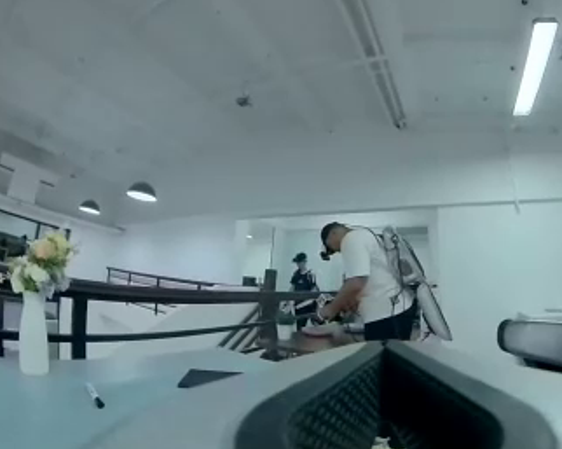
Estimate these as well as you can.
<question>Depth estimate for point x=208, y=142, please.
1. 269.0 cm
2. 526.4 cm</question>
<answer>2</answer>
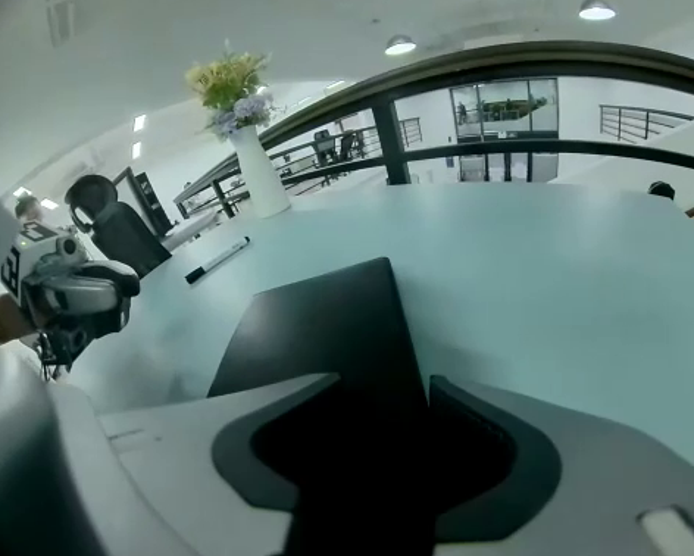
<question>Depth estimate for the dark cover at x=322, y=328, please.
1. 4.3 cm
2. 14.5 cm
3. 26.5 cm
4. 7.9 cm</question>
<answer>2</answer>
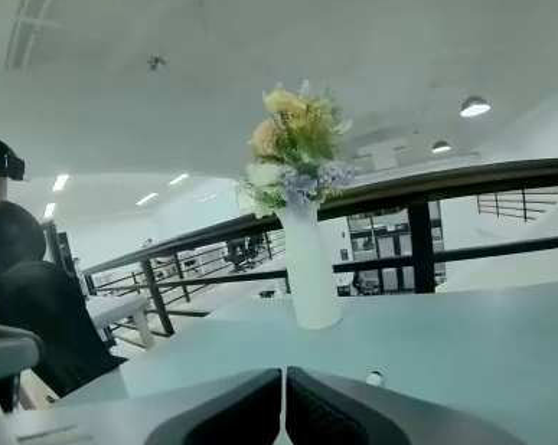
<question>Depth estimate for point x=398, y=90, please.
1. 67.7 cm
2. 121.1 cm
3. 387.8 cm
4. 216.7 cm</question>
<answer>3</answer>
